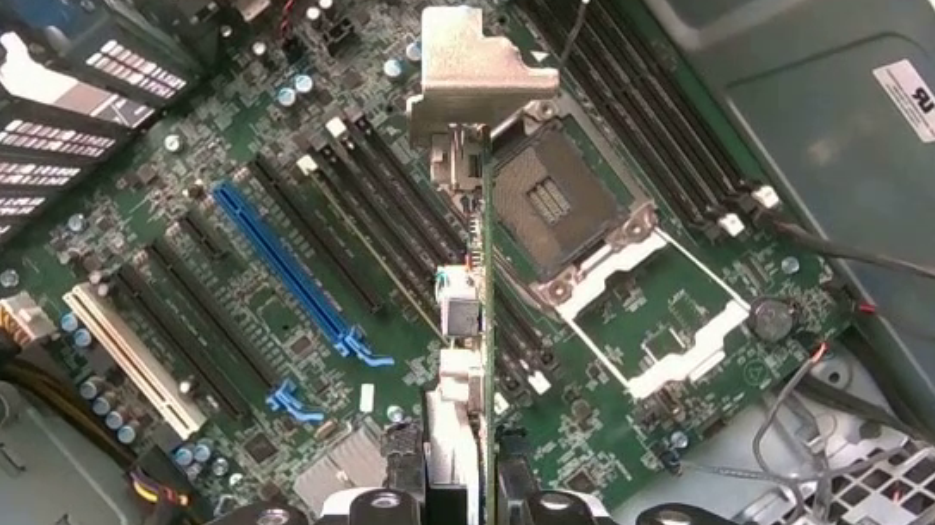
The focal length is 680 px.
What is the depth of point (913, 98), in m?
0.216
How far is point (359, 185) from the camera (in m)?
0.313
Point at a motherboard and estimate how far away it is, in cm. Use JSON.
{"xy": [250, 302], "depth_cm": 32.0}
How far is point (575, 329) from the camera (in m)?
0.314
